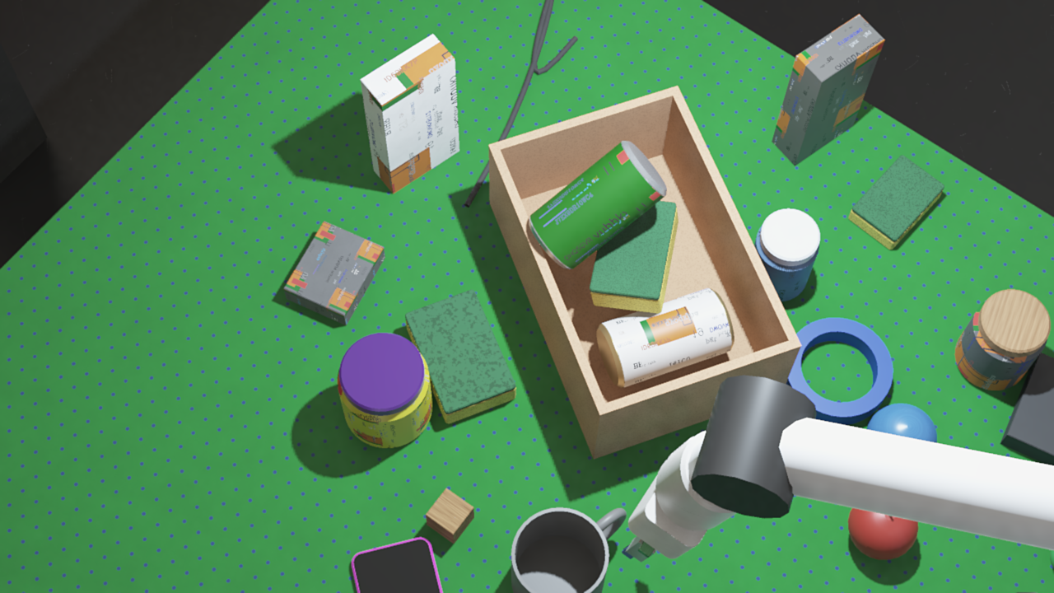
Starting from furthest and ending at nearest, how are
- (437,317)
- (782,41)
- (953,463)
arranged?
(782,41) → (437,317) → (953,463)

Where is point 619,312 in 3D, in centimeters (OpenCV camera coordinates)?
(9.4, 1.6, 165.2)

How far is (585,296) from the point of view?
5.443ft

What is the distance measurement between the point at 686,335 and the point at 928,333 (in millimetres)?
263

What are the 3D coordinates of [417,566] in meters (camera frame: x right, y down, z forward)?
(-0.102, 0.253, 1.533)

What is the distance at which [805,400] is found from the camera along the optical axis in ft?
3.854

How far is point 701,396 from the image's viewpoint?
5.045ft

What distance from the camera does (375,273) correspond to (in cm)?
166.6

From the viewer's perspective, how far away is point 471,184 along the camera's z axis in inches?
67.56

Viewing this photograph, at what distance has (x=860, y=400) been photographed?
5.222 ft

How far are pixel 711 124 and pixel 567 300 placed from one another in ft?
0.858

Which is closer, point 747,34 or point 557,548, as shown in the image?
point 557,548

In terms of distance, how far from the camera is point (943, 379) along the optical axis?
5.342 feet

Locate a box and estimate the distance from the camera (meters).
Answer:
(827, 89), 1.606 meters

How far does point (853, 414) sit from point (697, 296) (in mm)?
189

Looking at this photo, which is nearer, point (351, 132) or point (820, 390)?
point (820, 390)

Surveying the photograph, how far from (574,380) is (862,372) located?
0.300 metres

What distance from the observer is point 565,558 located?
1542mm

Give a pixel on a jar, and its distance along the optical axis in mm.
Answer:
(788,250), 1580 mm
